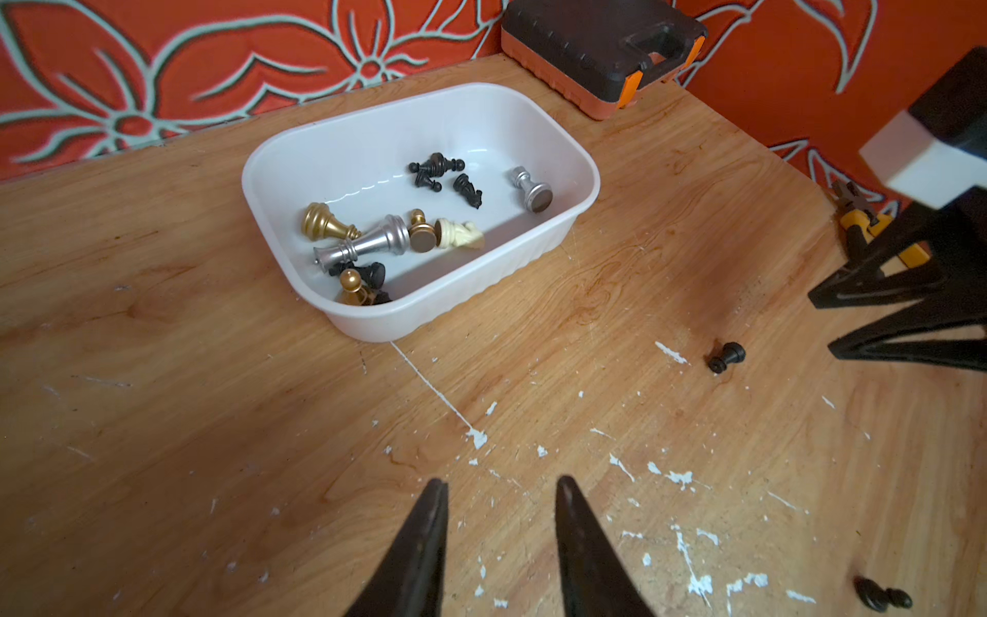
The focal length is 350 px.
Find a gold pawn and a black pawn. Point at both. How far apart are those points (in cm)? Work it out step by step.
Gold pawn: pixel (320, 225), depth ≈ 26.8 cm
Black pawn: pixel (731, 356), depth ≈ 28.5 cm
Gap across the image ≈ 34.4 cm
Depth gap = 28.5 − 26.8 = 1.7 cm
Distance = √(gap across the image² + depth gap²) = √(34.4² + 1.7²) = 34.4 cm
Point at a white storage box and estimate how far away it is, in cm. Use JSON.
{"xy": [337, 161], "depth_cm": 28.4}
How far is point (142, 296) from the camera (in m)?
0.24
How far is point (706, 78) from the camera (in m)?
0.57
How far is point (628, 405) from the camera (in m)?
0.26
